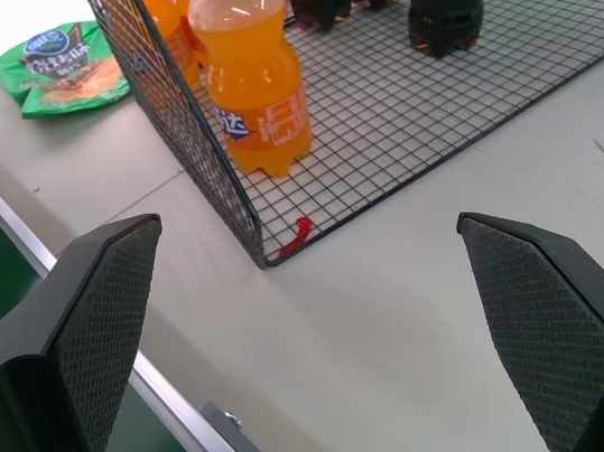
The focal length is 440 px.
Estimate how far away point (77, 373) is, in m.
0.064
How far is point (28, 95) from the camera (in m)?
0.446
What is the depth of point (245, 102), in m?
0.283
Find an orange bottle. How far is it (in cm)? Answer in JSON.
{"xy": [238, 7], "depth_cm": 25.4}
